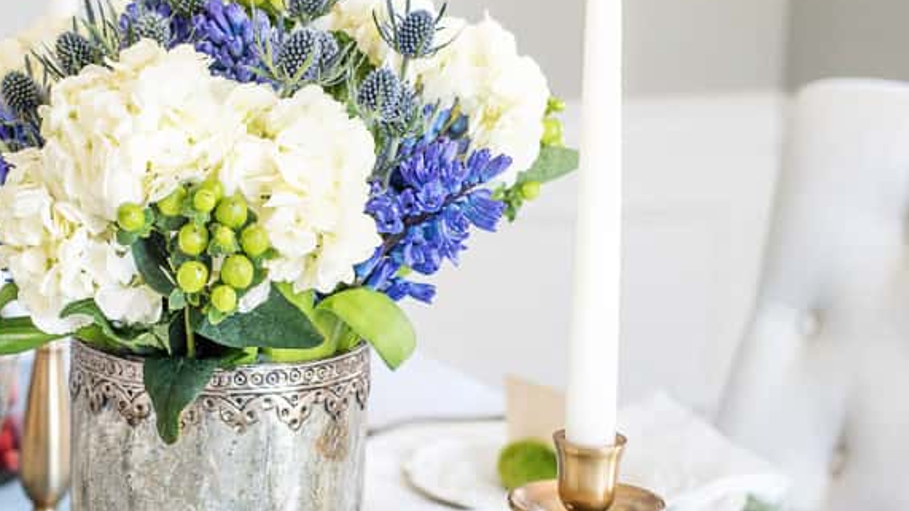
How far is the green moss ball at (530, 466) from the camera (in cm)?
160.2
